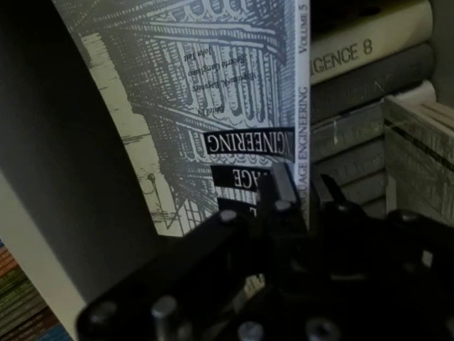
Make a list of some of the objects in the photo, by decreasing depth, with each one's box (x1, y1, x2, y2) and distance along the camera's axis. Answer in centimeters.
dark gray book: [342, 170, 386, 205]; 43.0 cm
dark gray book: [314, 138, 384, 186]; 40.3 cm
dark gray book: [311, 44, 434, 123]; 36.7 cm

